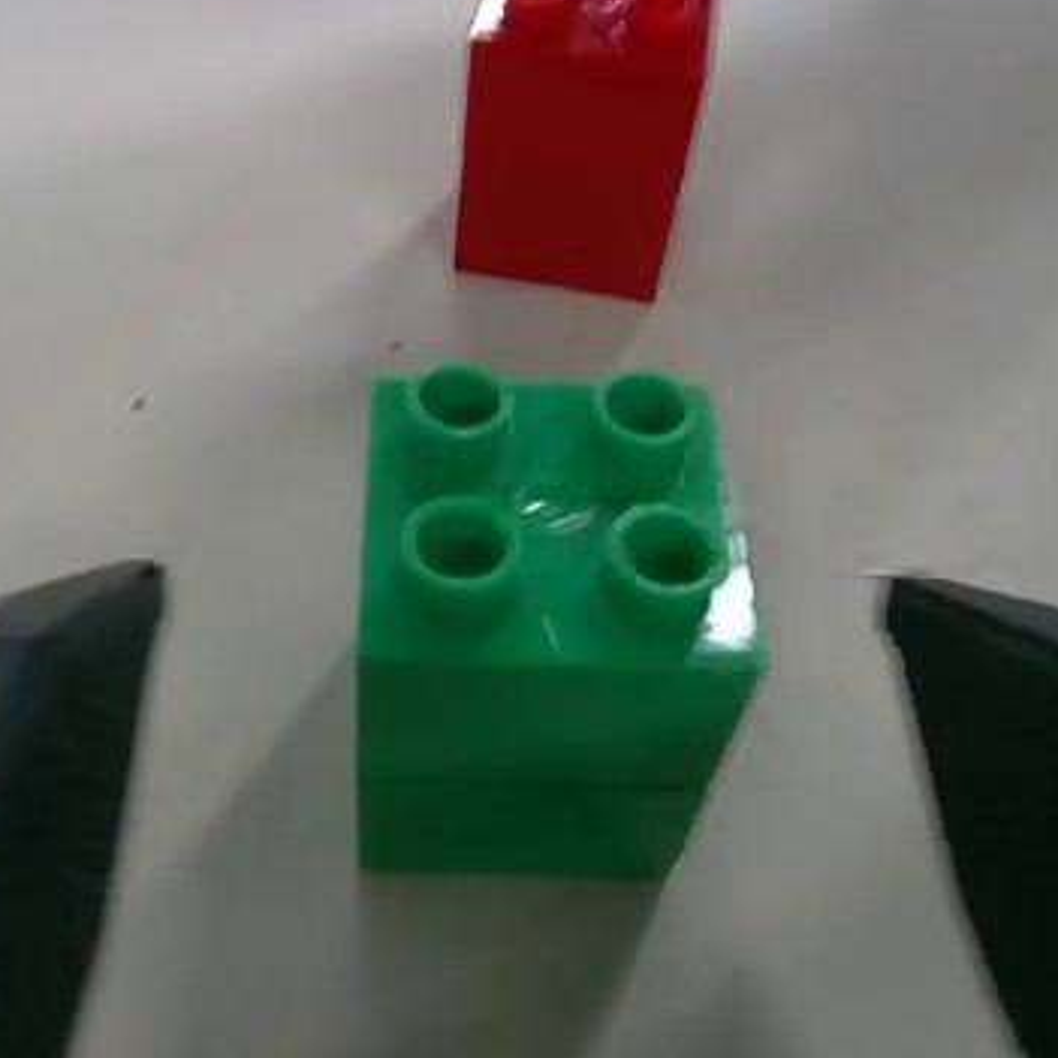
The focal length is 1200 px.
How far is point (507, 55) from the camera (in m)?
0.165
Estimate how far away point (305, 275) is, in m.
0.190
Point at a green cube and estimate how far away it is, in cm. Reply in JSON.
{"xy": [559, 649], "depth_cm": 9.2}
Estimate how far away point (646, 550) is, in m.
0.097
